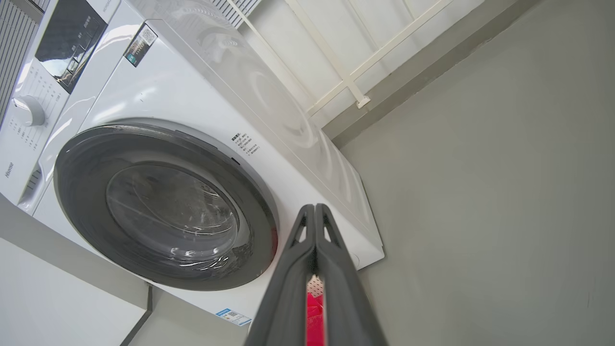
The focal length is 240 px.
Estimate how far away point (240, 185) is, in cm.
43.2
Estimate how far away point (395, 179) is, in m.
0.800
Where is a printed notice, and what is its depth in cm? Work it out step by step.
Position in the image: (248, 147)
Opposite edges: (236, 134), (255, 152)
Span in the image = sqrt((255 - 236)^2 + (152 - 134)^2) = 26 px
Physical span ≈ 4.7 cm
Depth = focal length * physical span / span in the image = 240 * 4.7 / 26 = 43.4 cm
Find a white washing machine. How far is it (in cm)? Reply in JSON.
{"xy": [167, 156], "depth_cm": 41.9}
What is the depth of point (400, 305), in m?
0.508
